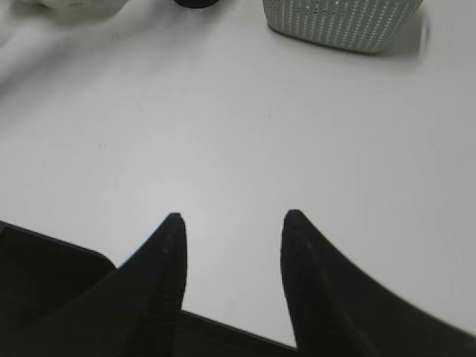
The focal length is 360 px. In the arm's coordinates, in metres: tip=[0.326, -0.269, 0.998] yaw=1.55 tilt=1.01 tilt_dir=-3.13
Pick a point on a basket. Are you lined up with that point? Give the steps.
Basket: at (342, 18)
Spot straight below the gripper: (244, 338)
Offset right in the image ≈ 0.120 m
Offset up in the image ≈ 0.328 m
Image right, in the arm's axes = (cos(yaw), sin(yaw)) = (cos(1.55), sin(1.55)) = (0.021, 1.000)
Image up, in the arm's axes = (-sin(yaw), cos(yaw)) = (-1.000, 0.021)
Move = offset right × image right + offset up × image up = 0.120 × (0.021, 1.000) + 0.328 × (-1.000, 0.021) = (-0.325, 0.127) m
New position = tip + move = (0.326, -0.269) + (-0.325, 0.127) = (0.001, -0.142) m
Length of the move = √((-0.325)² + 0.127²) = 0.349 m
Lined up (within 0.02 m)? 0.349 ≥ 0.02, so no
